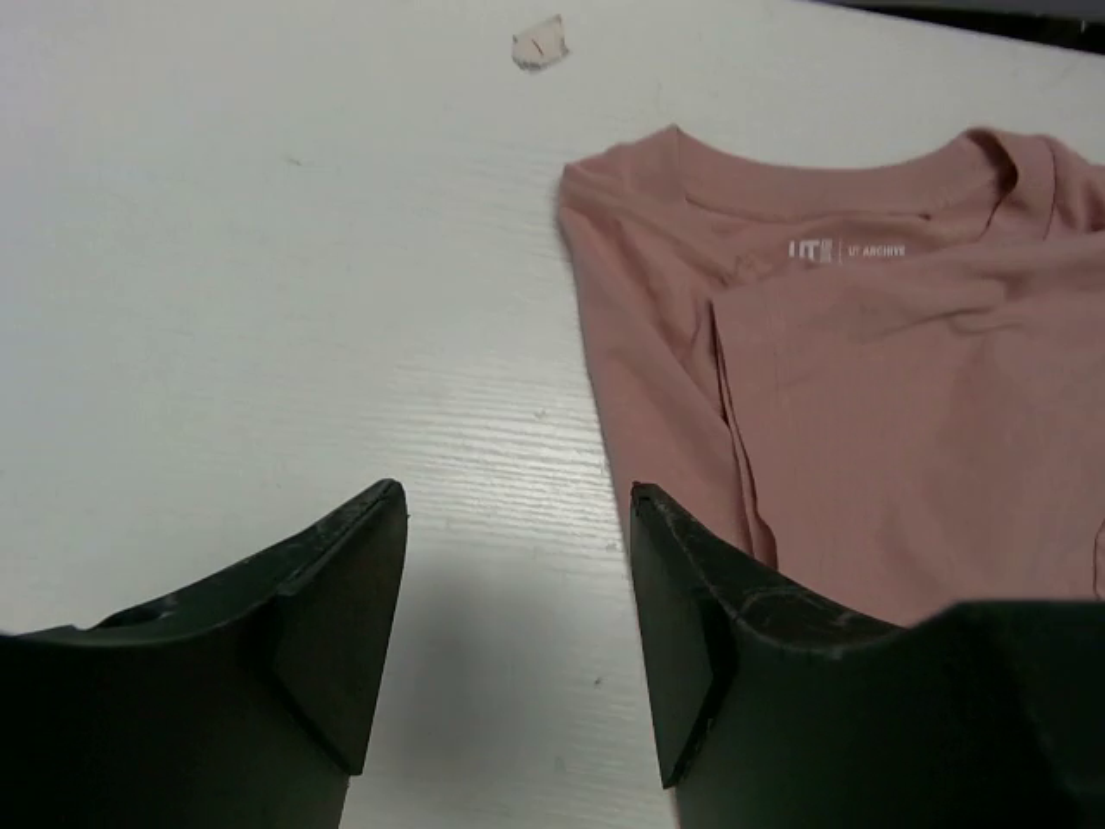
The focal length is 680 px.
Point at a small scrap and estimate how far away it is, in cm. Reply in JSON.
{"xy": [539, 42], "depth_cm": 31.1}
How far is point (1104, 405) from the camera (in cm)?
28.6
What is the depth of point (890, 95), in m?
0.317
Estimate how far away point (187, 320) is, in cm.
27.7
